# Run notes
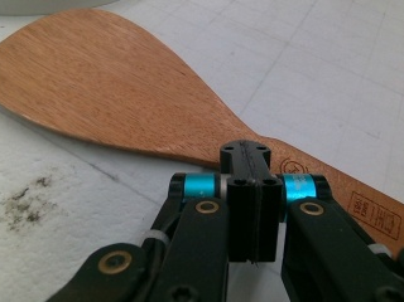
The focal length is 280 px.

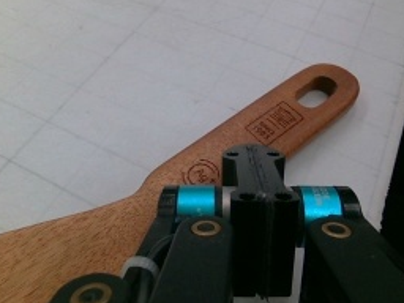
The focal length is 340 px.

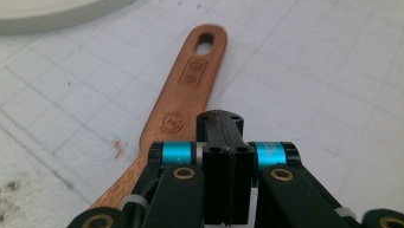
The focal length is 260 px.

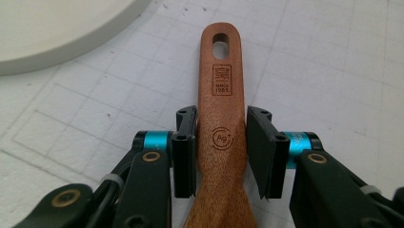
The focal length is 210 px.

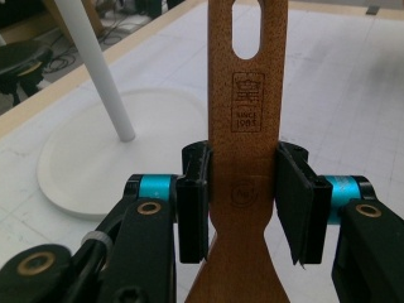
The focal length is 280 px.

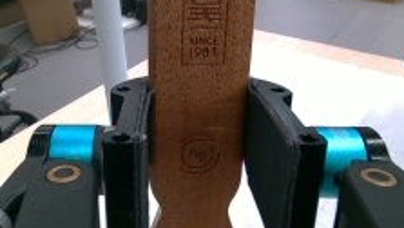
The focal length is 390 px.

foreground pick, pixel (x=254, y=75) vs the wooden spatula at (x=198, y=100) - the wooden spatula at (x=198, y=100)
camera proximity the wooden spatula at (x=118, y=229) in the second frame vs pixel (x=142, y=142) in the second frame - the wooden spatula at (x=118, y=229) in the second frame
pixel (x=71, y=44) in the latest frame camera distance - 232 cm
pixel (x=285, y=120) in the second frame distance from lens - 12 cm
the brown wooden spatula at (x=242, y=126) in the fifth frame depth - 10 cm
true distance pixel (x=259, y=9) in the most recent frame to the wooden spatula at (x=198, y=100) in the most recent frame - 276 cm
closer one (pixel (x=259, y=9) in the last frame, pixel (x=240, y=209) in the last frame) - pixel (x=240, y=209) in the last frame
